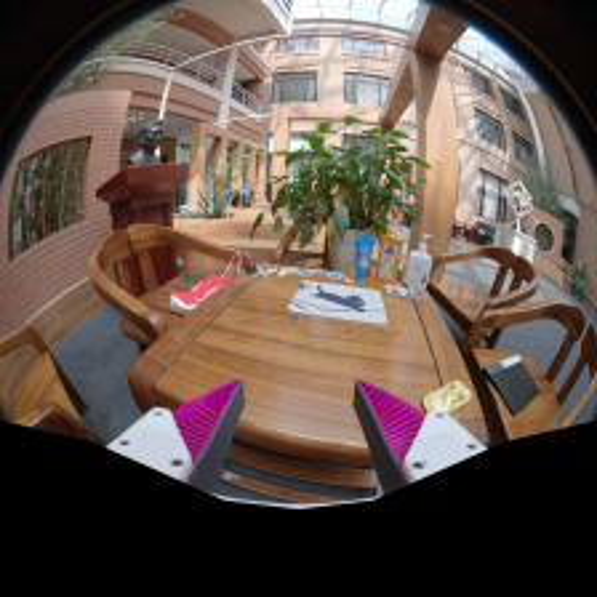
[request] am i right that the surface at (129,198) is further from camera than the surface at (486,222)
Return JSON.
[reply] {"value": false}
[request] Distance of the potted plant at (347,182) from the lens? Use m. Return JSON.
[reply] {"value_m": 1.08}
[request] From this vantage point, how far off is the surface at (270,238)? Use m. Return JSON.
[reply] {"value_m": 2.43}
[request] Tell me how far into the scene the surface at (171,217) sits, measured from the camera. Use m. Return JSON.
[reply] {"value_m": 1.61}
